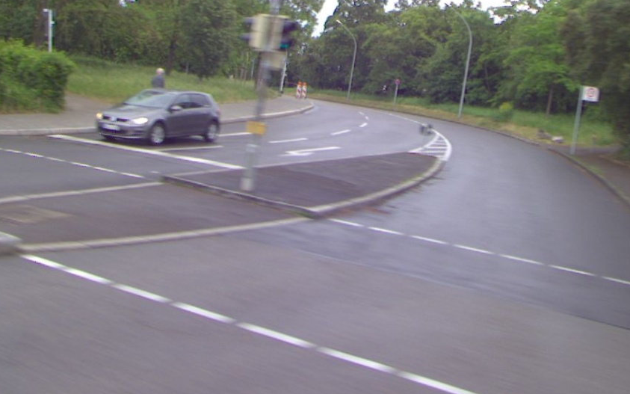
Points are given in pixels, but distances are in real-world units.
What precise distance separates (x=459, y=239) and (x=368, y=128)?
24.0 m

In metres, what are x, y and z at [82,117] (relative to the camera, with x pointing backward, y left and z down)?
(-23.68, 7.47, -2.51)

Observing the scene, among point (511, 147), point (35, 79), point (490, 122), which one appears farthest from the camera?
point (490, 122)

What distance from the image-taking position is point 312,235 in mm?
10411

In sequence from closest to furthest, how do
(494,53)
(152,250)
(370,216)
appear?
(152,250) < (370,216) < (494,53)

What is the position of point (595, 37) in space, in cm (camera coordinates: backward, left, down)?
(-3088, -1192, -654)

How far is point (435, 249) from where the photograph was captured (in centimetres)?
1049

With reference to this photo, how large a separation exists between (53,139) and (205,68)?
18.9 metres

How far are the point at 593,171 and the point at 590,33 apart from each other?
961 cm

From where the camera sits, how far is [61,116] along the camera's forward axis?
75.9 feet

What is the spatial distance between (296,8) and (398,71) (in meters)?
28.2

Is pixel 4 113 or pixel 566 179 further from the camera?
pixel 566 179

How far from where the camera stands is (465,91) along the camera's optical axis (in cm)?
6385

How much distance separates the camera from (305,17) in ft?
150

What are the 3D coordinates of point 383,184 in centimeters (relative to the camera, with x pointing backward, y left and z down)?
(-1652, -154, -29)

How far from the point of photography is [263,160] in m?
19.3

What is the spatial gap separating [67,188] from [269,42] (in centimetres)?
3432

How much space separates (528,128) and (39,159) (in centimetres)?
3714

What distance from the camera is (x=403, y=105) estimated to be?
71.3 meters

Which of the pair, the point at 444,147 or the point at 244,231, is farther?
the point at 444,147

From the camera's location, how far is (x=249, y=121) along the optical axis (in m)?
30.8

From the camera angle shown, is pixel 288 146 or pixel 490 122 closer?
pixel 288 146

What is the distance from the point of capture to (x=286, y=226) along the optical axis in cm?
1104
